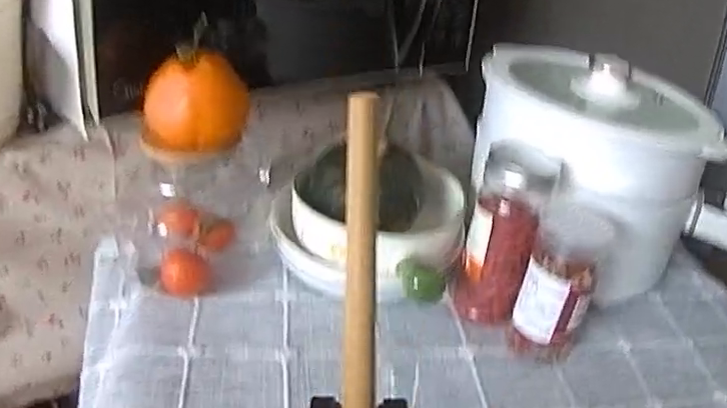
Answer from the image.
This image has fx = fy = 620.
### If the left and right halves of the photo were swapped, would the squash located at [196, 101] end up in the left half?
no

### To slide the squash to the nearest side edge of the photo, which way should it move, left or right?
left

